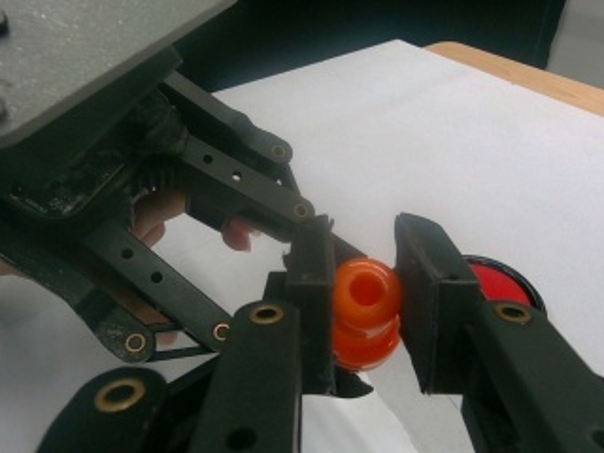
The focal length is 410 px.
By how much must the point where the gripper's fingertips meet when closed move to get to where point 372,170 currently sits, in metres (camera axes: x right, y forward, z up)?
(0.042, 0.221, 0.052)

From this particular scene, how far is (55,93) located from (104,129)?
0.032 meters

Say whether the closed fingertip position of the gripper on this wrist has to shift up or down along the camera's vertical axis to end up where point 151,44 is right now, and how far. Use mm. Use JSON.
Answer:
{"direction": "up", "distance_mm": 39}

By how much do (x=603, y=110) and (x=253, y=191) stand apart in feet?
1.420

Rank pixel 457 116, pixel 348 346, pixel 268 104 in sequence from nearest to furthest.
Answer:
pixel 348 346 < pixel 457 116 < pixel 268 104

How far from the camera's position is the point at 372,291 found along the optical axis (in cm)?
9.5

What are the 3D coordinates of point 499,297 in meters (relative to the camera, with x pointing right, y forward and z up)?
(0.104, 0.210, -0.037)

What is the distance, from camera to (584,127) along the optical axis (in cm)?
34.7

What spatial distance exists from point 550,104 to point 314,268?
0.405 m

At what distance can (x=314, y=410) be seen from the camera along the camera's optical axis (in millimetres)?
192

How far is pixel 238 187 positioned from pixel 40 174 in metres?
0.051

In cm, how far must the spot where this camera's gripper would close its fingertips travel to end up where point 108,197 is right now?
7.0

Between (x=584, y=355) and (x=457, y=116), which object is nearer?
(x=584, y=355)

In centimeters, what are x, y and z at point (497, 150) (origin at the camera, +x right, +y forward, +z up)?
(16.5, 33.5, 6.4)

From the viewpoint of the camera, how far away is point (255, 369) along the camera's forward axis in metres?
0.058

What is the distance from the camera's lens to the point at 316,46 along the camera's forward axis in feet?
2.234

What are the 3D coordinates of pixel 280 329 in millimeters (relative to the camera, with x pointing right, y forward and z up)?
(-3, 66, -16)

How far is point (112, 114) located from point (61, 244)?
38 millimetres

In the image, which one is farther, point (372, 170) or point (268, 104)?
point (268, 104)

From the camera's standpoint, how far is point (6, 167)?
0.327 ft

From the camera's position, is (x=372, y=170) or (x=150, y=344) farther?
(x=372, y=170)

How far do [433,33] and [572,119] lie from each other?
630 millimetres

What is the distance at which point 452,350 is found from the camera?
0.075 m

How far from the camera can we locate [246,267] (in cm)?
26.8

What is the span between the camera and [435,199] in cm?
29.6

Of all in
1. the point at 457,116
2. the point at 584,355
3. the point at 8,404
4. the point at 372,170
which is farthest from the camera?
the point at 457,116

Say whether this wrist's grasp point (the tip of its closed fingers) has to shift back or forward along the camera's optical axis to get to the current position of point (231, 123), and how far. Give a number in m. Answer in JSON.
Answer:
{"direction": "forward", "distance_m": 0.020}
